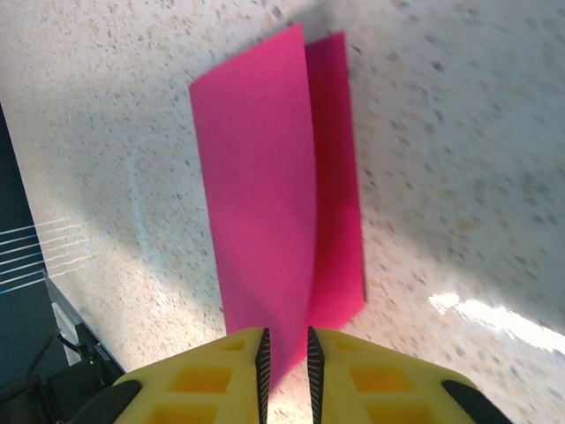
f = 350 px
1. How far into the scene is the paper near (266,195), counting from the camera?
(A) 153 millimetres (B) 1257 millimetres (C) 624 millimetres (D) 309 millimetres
A
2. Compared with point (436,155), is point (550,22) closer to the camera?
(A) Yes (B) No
A
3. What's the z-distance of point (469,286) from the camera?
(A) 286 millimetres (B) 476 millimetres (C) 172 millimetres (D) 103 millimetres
D
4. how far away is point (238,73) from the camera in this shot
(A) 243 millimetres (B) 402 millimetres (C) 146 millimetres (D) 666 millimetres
C
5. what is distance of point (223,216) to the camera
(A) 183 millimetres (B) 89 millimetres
A
